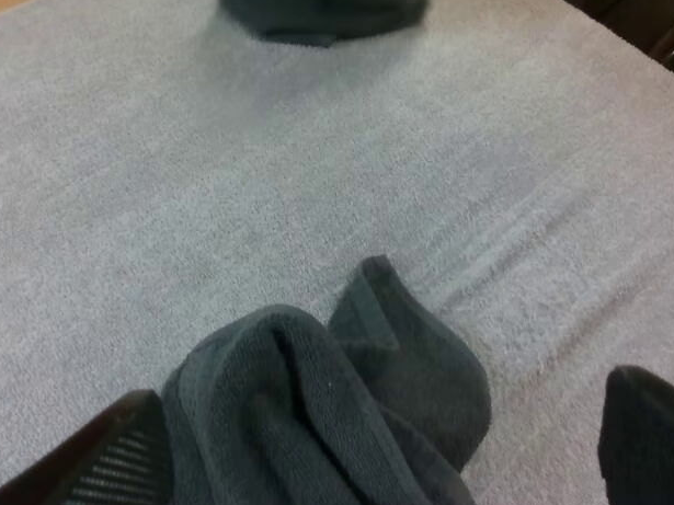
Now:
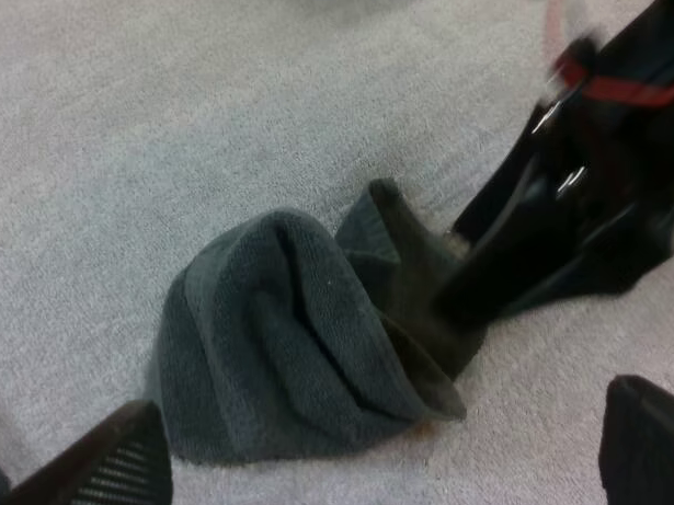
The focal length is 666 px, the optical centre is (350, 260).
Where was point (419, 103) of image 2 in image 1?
[407, 176]
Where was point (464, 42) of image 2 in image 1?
[447, 112]
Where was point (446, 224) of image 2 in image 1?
[442, 299]
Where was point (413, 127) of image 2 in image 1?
[403, 201]
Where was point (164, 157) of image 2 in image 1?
[153, 245]
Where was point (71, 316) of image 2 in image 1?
[61, 420]
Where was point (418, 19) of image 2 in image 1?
[400, 91]
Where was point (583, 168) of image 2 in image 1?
moved
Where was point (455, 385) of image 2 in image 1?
[462, 475]
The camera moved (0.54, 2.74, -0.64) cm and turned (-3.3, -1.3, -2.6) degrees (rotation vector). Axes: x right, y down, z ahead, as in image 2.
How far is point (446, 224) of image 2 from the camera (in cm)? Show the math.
Match in image 1: (442, 299)
Lens distortion: small
Corrected for the turn = (442, 299) rotated by (3.3, 1.3, 2.6) degrees = (456, 265)
Shift in y = 265 - 224 = 41 px
Pixels from centre = 265 - 260 = 5 px
Depth = (focal length * move down - pixels from centre * move ahead) / shift = (666 * 2.74 - 5 * (-0.64)) / 41 = (1824.84 - (-3.2)) / 41 = 1828.04 / 41 = 44.6 cm
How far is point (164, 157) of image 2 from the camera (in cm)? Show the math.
Match in image 1: (153, 245)
Lens distortion: small
Corrected for the turn = (153, 245) rotated by (3.3, 1.3, 2.6) degrees = (170, 198)
Shift in y = 198 - 157 = 41 px
Pixels from centre = 198 - 260 = -62 px
Depth = (focal length * move down - pixels from centre * move ahead) / shift = (666 * 2.74 - (-62) * (-0.64)) / 41 = (1824.84 - 39.68) / 41 = 1785.16 / 41 = 43.5 cm
